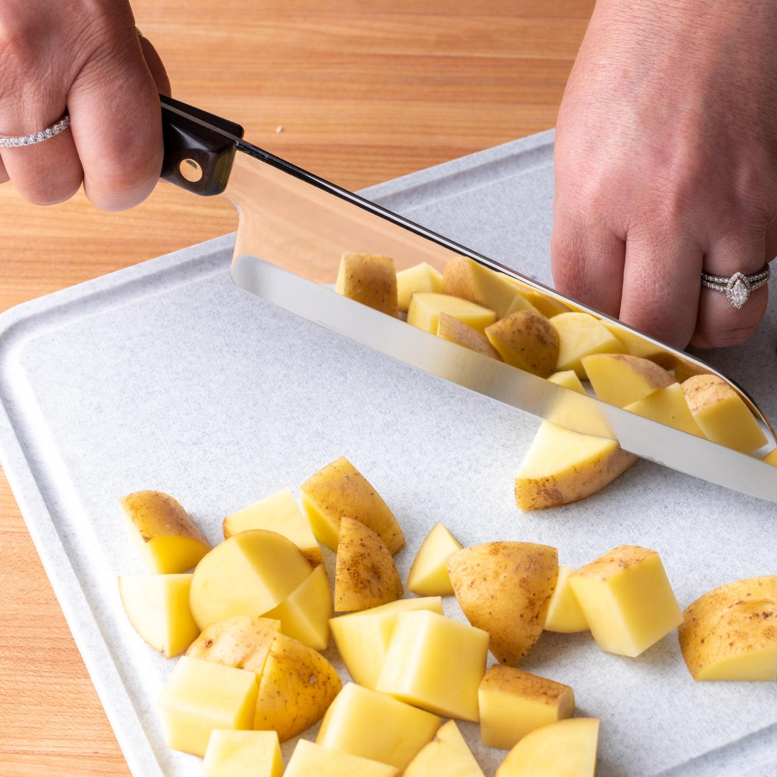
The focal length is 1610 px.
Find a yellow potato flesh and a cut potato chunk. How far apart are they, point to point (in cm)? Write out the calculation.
Yellow potato flesh: pixel (245, 576), depth: about 43.7 cm
Cut potato chunk: pixel (376, 725), depth: about 41.3 cm
Difference in the image plane: about 5.2 cm
Depth difference = 43.7 - 41.3 = 2.4 cm
Distance = sqrt(difference in the image plane^2 + depth difference^2) = sqrt(5.2^2 + 2.4^2) = 5.7 cm
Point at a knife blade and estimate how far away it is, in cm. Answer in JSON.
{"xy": [352, 222], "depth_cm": 46.6}
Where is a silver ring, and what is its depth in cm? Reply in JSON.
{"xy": [31, 137], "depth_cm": 42.7}
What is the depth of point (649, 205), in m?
0.464
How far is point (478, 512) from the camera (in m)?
0.477
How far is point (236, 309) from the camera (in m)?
0.529
